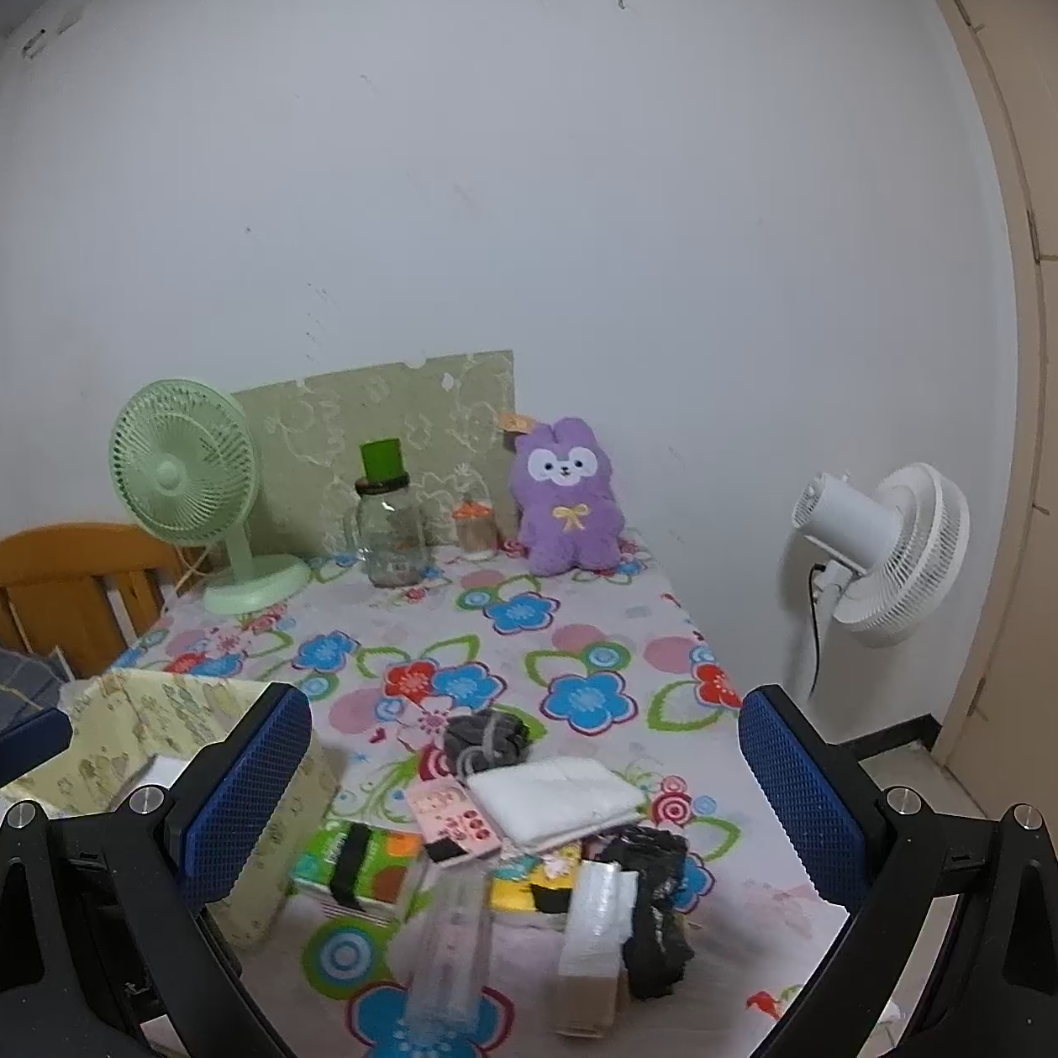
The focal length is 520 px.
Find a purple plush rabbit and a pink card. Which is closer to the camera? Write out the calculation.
Purple plush rabbit: at (569, 494), depth ≈ 65.5 cm
Pink card: at (457, 818), depth ≈ 29.2 cm
Comparison: 29.2 < 65.5
Closer to the camera: pink card
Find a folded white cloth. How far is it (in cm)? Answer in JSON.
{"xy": [559, 794], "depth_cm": 27.7}
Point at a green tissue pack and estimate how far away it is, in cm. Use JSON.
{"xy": [360, 875], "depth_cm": 24.3}
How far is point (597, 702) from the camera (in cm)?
41.6
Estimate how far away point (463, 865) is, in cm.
25.4
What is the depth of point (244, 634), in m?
0.573
